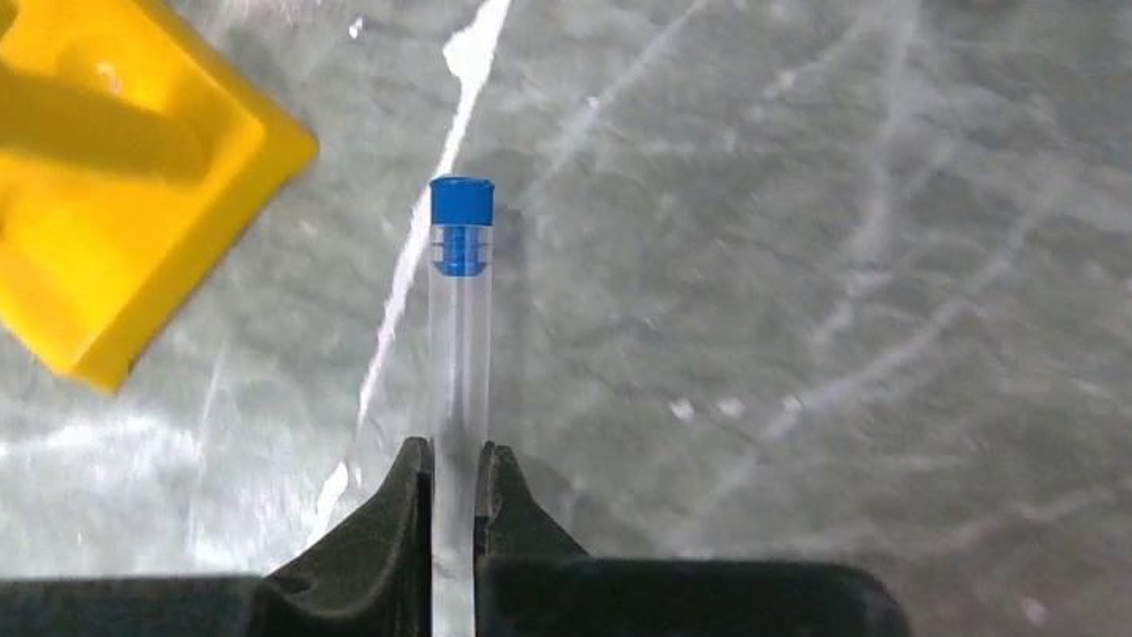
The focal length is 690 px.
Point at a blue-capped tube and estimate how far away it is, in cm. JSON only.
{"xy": [460, 193], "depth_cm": 13.7}
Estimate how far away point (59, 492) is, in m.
0.171
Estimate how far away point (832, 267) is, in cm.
14.8
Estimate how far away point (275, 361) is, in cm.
16.1
